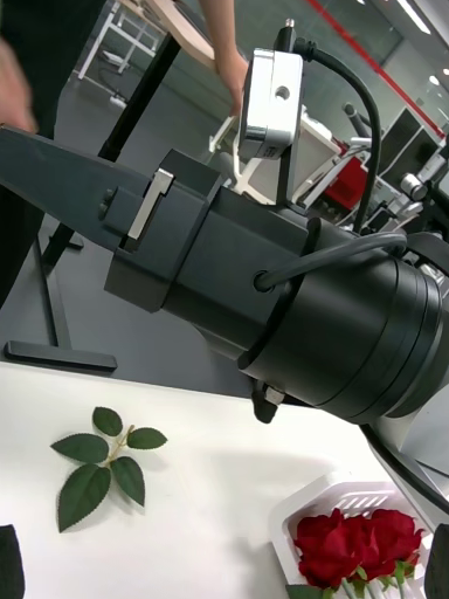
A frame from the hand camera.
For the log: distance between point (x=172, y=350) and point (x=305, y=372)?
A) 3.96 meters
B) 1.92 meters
B

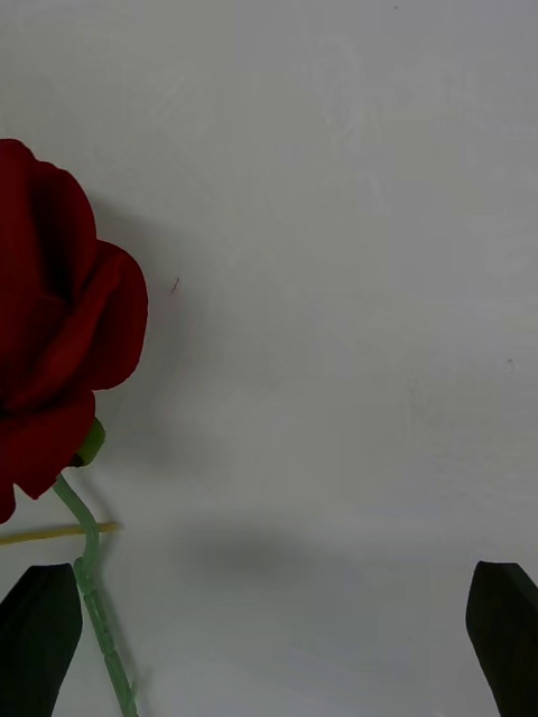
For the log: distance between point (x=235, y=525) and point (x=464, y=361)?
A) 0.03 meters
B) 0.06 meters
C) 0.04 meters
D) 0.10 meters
D

